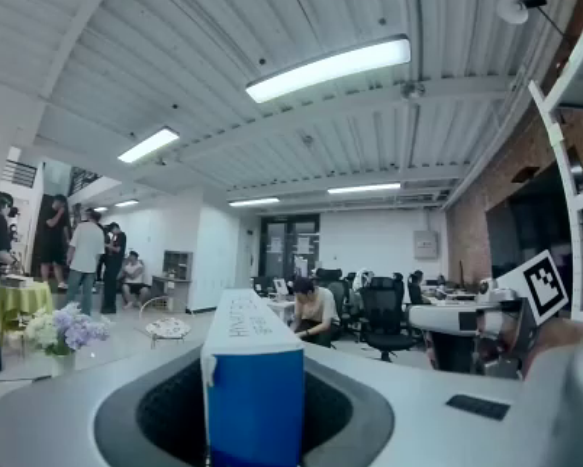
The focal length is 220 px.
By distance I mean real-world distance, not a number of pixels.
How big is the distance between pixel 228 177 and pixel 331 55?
333.7 cm

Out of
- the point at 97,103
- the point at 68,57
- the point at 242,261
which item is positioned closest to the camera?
the point at 68,57

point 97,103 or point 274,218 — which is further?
point 274,218

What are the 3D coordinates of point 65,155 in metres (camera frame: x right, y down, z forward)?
(-3.699, -1.342, 2.330)

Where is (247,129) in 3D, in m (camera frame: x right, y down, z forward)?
(-0.505, -1.277, 2.476)

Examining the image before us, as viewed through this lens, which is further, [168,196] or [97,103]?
[168,196]

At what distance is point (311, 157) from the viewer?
134.42 inches

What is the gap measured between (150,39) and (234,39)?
2.293ft

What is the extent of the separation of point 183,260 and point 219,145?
8.587 feet

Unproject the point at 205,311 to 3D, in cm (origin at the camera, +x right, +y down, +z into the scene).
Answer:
(-179.6, 169.3, 427.5)

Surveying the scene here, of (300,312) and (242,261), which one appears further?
(242,261)

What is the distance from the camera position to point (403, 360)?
251.4cm

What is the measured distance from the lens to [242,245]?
5412 mm

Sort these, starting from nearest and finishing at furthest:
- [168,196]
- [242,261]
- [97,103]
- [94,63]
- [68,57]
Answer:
[68,57], [94,63], [97,103], [168,196], [242,261]

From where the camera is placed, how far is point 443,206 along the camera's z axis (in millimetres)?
4540

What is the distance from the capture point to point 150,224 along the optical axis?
185.48 inches

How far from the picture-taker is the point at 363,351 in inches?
113.15

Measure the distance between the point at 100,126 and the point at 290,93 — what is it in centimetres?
236.3

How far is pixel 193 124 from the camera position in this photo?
2398mm

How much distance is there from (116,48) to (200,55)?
0.758 m

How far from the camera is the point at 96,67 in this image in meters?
1.214

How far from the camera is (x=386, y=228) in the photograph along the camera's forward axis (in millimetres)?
5152

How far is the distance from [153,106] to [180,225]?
2882mm
